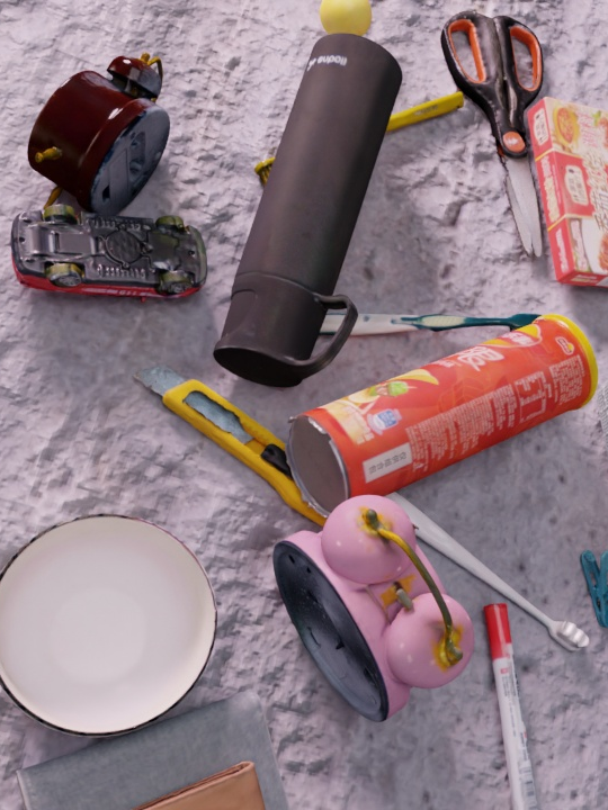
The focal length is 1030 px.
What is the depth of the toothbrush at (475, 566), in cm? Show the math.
Opposite edges: (387, 496), (585, 646)
True size across the view ≈ 16.6 cm
Size in pixels = √((585 − 387)² + (646 − 496)²) = 248 px
Distance from the camera = focal length × true size ÷ size in pixels = 1030 × 16.6 ÷ 248 = 68.9 cm
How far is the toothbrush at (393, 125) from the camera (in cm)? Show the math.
Opposite edges: (257, 174), (463, 95)
True size across the view ≈ 16.7 cm
Size in pixels = √((463 − 257)² + (174 − 95)²) = 221 px
Distance from the camera = focal length × true size ÷ size in pixels = 1030 × 16.7 ÷ 221 = 77.8 cm
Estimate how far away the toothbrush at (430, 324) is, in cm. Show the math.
Opposite edges: (322, 322), (531, 322)
True size across the view ≈ 15.0 cm
Size in pixels = 531 − 322 = 209 px
Distance from the camera = focal length × true size ÷ size in pixels = 1030 × 15.0 ÷ 209 = 73.9 cm
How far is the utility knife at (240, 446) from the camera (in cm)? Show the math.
Opposite edges: (140, 371), (324, 520)
True size across the view ≈ 15.2 cm
Size in pixels = √((324 − 140)² + (520 − 371)²) = 237 px
Distance from the camera = focal length × true size ÷ size in pixels = 1030 × 15.2 ÷ 237 = 66.1 cm
